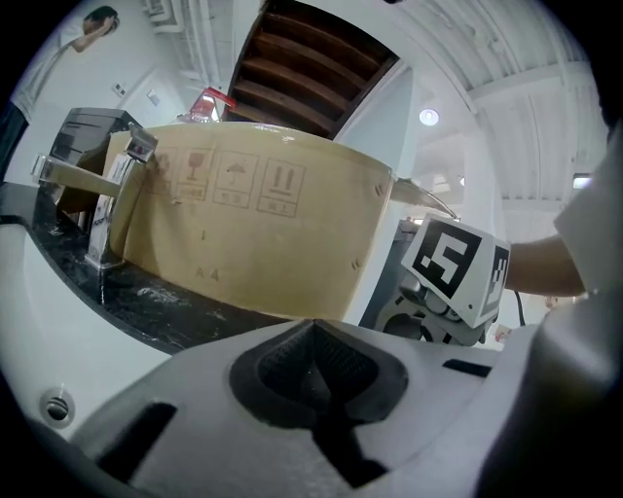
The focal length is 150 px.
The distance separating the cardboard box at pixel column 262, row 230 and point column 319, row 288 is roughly 0.128 m.
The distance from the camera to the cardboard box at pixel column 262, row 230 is 0.187 m.
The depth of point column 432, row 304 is 0.112 m.
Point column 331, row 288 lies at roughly 0.240 m from the camera.
